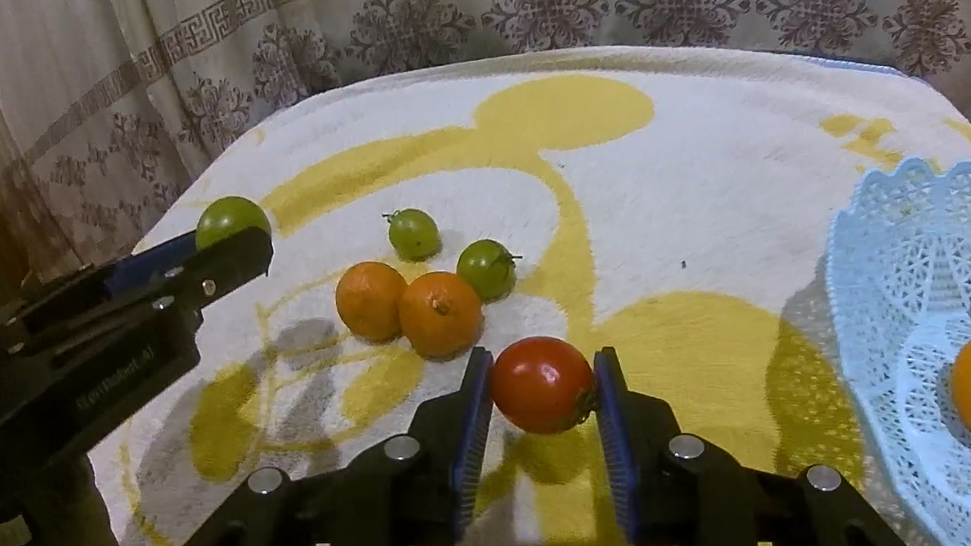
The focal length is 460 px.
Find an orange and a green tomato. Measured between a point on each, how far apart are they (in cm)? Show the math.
Orange: at (439, 306), depth ~ 19.7 cm
Green tomato: at (415, 235), depth ~ 25.4 cm
Offset in the image plane ~ 4.3 cm
Depth offset = 25.4 - 19.7 = 5.7 cm
Distance = sqrt(offset in the image plane**2 + depth offset**2) = sqrt(4.3**2 + 5.7**2) = 7.1 cm
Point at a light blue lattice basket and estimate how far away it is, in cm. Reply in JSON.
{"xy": [917, 242], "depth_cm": 16.9}
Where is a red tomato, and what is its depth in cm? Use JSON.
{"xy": [542, 383], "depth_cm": 11.5}
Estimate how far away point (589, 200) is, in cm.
27.3
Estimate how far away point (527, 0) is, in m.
0.459
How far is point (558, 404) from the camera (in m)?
0.115
